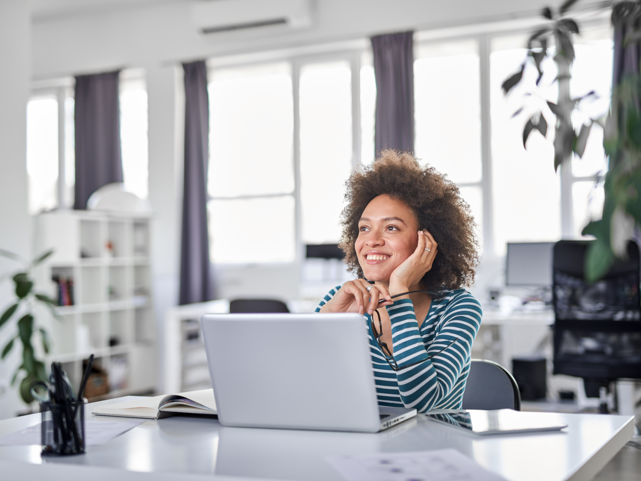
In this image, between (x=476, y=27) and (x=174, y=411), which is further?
(x=476, y=27)

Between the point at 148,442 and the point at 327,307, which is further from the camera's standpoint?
the point at 327,307

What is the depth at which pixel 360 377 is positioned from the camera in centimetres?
107

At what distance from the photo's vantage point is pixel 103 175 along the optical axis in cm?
610

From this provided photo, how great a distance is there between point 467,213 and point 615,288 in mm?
1903

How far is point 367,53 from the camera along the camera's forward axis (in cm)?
564

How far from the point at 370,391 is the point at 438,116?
4.64 metres

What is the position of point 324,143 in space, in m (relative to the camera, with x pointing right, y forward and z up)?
(0.04, 5.76, 0.85)

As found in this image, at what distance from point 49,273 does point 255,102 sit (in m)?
2.38

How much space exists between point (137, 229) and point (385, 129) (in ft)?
7.82

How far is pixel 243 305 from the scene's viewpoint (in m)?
3.82

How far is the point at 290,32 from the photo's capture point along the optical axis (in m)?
5.67

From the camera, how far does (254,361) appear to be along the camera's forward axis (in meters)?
1.12

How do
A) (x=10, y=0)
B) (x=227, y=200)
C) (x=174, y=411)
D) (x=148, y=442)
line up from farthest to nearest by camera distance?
1. (x=227, y=200)
2. (x=10, y=0)
3. (x=174, y=411)
4. (x=148, y=442)

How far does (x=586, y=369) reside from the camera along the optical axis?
3.41 metres

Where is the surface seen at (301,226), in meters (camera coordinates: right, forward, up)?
(-0.17, 5.80, 0.12)

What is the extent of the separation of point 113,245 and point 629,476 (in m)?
4.23

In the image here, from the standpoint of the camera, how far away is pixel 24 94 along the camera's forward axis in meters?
4.39

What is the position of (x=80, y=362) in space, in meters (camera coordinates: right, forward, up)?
(-1.91, 5.20, -0.97)

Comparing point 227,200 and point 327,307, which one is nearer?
point 327,307

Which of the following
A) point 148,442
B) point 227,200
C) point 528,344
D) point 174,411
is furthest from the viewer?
point 227,200

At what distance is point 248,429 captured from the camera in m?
1.17

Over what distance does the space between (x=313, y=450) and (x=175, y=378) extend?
3956 millimetres
